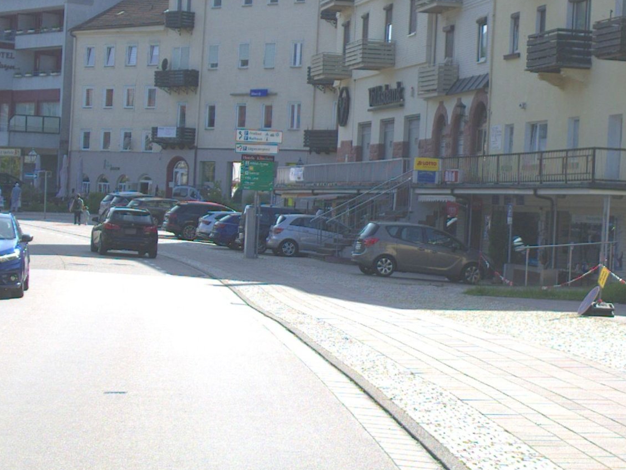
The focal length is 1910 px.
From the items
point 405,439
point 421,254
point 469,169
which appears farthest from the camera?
point 469,169

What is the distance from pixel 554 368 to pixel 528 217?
36245mm

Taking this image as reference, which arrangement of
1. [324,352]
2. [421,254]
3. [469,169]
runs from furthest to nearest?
[469,169], [421,254], [324,352]

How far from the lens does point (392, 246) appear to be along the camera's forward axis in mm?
54285

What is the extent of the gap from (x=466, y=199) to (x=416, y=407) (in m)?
45.1

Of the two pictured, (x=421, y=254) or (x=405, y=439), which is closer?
(x=405, y=439)

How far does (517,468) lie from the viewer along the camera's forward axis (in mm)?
12012

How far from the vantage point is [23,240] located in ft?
111

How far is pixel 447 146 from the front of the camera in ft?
238

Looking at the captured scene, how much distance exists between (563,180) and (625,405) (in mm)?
35936

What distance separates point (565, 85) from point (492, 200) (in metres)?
5.34

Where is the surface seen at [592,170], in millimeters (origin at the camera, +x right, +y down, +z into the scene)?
(7295, -1673, 49851)

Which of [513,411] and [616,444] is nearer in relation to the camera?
[616,444]

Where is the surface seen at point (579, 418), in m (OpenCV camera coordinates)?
(2.12, 1.44, 15.16)

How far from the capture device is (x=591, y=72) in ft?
184

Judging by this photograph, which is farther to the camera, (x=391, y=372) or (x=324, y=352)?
(x=324, y=352)

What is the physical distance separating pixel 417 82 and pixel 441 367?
57490mm

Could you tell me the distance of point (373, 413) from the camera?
50.0 ft

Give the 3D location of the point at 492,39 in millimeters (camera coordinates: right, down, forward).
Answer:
(6417, -6971, 68548)

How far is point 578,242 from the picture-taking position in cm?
5812

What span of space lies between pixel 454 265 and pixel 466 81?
1692 centimetres

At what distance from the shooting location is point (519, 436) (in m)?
13.8

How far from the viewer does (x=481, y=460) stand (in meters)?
12.3
